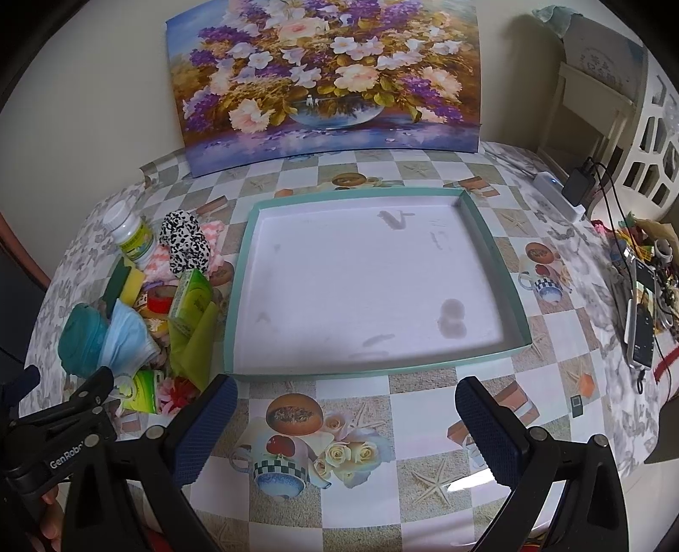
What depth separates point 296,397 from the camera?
0.713 feet

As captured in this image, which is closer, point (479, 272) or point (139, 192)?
point (479, 272)

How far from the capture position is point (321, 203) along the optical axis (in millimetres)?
344

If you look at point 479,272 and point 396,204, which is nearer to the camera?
point 479,272

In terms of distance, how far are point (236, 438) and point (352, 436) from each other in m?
0.11

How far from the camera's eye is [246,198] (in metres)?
0.39

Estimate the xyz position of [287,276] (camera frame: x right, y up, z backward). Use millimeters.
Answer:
(-58, -1, -292)

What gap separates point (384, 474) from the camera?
17.1cm

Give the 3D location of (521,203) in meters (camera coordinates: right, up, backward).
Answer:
(0.302, 0.129, -0.351)

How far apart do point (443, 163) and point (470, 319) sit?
0.30 m

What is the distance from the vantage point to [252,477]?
173 millimetres

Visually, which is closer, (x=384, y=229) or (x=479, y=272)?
(x=479, y=272)

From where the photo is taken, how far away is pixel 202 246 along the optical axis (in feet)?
0.93

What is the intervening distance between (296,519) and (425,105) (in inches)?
24.06

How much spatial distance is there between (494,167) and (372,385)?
0.45m

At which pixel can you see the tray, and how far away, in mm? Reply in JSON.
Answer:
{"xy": [239, 298], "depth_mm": 261}

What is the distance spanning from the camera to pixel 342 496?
162 millimetres

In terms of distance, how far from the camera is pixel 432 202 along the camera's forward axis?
0.34 metres
